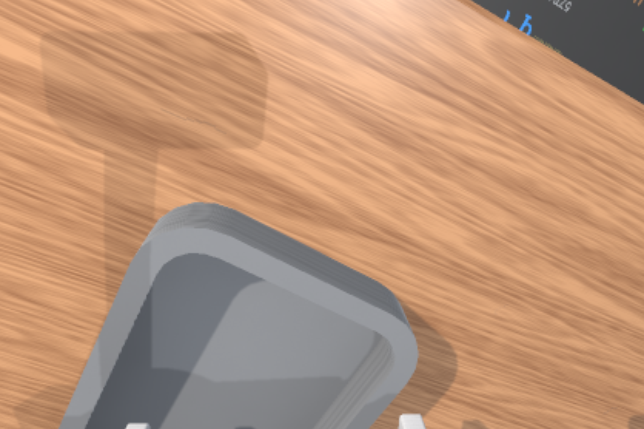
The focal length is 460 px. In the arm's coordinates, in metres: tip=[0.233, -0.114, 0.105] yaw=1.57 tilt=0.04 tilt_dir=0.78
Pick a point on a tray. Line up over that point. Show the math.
Tray: at (230, 378)
Spot straight below the gripper: (276, 367)
Error right in the image ≈ -0.018 m
Error up in the image ≈ -0.004 m
Image right, in the arm's axes = (cos(yaw), sin(yaw)) = (cos(1.57), sin(1.57)) = (0.001, 1.000)
Image up, in the arm's axes = (-sin(yaw), cos(yaw)) = (-1.000, 0.001)
Move = error right · image right + error up · image up = -0.018 · (0.001, 1.000) + (-0.004) · (-1.000, 0.001) = (0.004, -0.018) m
Goal = tip + move = (0.233, -0.114) + (0.004, -0.018) = (0.237, -0.132) m
Length of the move = √(0.004² + (-0.018)²) = 0.018 m
Lined up before the move (within 0.02 m)? 0.018 < 0.02, so yes
